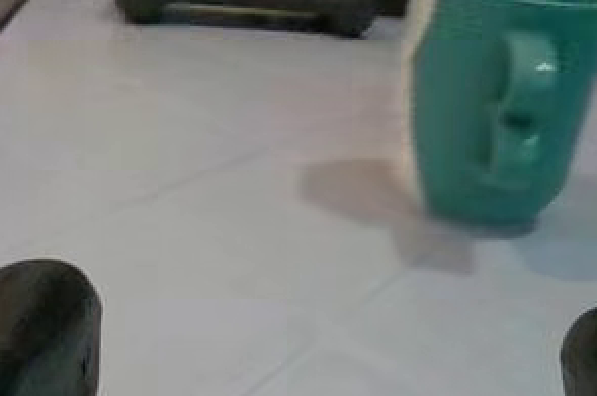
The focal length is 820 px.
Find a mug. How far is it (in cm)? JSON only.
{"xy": [515, 43], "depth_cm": 28.4}
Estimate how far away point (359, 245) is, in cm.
31.8
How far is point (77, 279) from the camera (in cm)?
9.5
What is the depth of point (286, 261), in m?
0.299
